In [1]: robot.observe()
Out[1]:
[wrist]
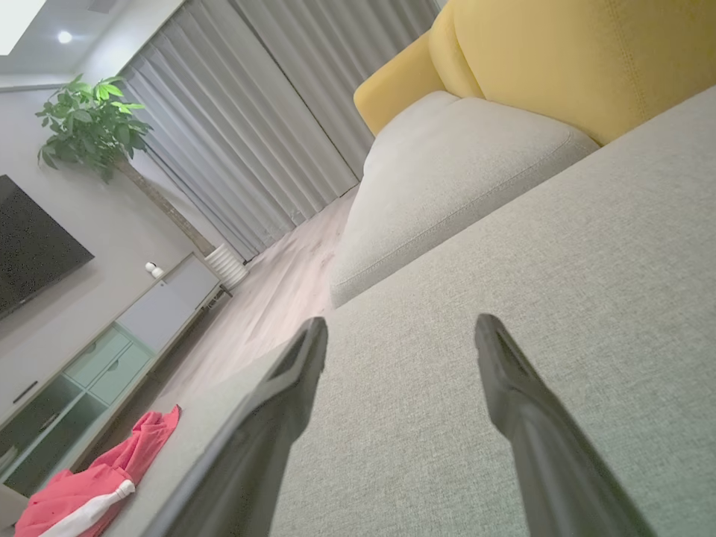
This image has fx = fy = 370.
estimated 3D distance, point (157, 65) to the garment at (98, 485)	421 centimeters.
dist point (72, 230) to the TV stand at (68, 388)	128 centimeters.
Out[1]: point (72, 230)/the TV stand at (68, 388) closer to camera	The TV stand at (68, 388).
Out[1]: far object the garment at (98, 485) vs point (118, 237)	Point (118, 237).
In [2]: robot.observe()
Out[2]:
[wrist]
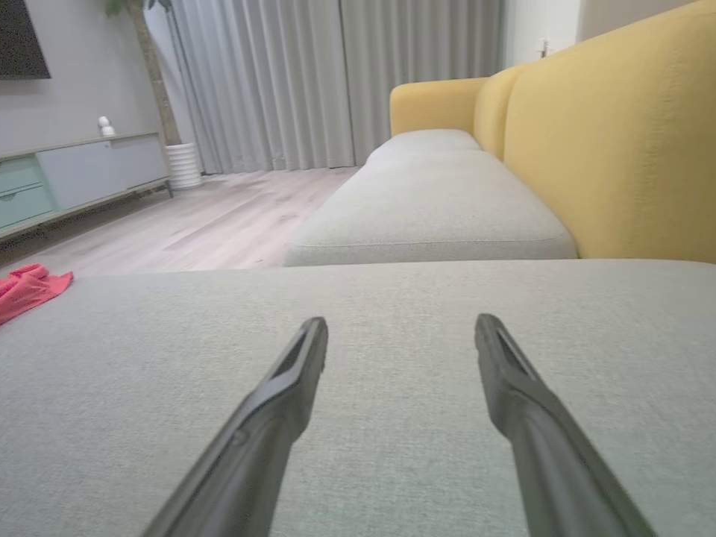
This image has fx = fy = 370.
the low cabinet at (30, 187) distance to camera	213 centimeters.
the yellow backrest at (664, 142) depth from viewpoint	48 centimeters.
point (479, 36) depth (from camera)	335 centimeters.
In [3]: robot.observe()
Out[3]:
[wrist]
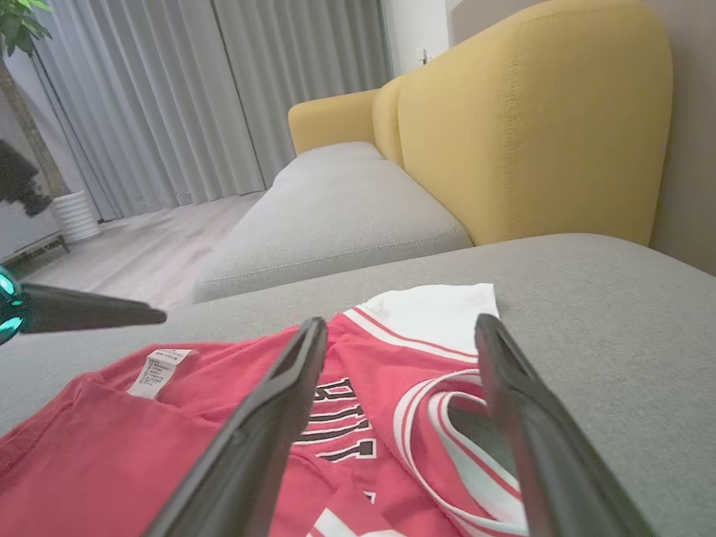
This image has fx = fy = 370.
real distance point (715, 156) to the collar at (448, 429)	65 centimeters.
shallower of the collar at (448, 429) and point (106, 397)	The collar at (448, 429).
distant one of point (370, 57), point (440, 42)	Point (370, 57).
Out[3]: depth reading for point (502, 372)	8 centimeters.
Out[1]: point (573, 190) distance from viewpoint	35 centimeters.
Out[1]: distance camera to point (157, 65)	373 centimeters.
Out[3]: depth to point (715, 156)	51 centimeters.
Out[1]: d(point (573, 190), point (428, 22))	371 centimeters.
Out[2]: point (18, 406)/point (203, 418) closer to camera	Point (203, 418).
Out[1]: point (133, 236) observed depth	325 centimeters.
